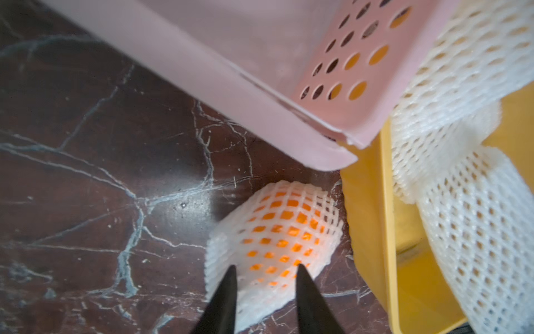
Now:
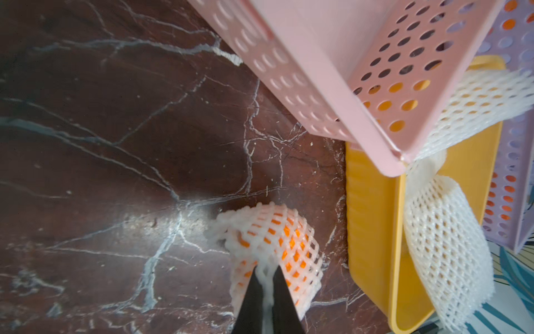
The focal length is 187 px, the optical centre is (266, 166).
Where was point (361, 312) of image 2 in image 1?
[378, 305]
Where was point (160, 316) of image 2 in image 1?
[144, 301]
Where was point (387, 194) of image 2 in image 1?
[374, 182]
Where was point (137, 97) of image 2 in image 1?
[66, 99]
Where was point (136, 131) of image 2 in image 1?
[75, 135]
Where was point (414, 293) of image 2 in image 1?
[442, 295]
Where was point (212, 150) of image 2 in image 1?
[160, 144]
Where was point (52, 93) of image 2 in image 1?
out of view
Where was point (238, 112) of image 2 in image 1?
[182, 98]
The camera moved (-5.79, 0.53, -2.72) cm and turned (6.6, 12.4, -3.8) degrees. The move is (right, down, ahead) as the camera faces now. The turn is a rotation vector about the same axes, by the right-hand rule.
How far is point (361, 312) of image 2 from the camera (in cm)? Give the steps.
Same point in image 1: (378, 305)
Lens distortion: small, but non-square pixels can throw off triangulation
Estimated depth ≈ 27.2 cm
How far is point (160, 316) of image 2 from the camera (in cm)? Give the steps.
Same point in image 1: (144, 301)
Lens distortion: small, but non-square pixels can throw off triangulation
Estimated depth ≈ 14.5 cm
